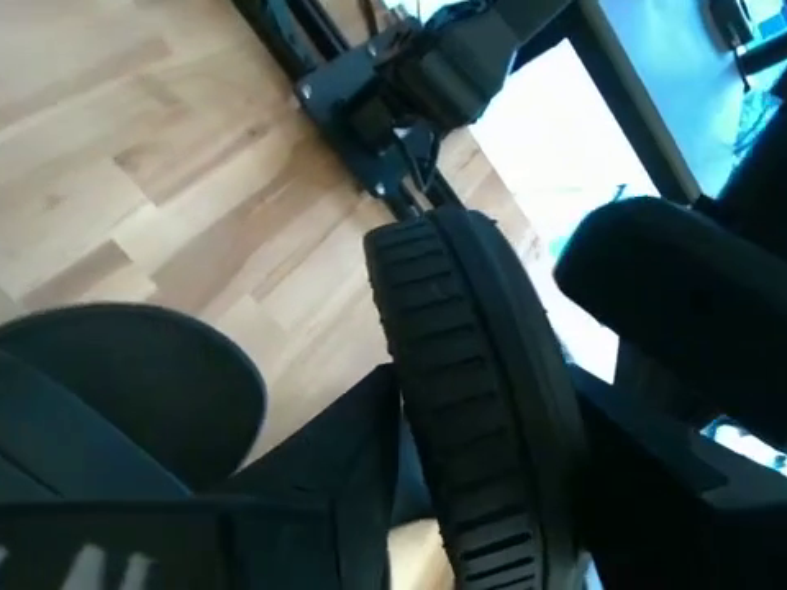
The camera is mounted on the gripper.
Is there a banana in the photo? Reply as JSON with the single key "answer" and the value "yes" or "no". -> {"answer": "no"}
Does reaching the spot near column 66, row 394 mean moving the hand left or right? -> left
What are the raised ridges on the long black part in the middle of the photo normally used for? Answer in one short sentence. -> They give extra grip so that things don't slip.
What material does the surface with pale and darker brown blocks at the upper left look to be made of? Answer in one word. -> Wood
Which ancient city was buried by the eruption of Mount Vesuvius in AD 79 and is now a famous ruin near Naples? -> Pompeii
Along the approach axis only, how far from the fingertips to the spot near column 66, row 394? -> 4 centimeters
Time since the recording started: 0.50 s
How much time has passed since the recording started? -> 0.50 s
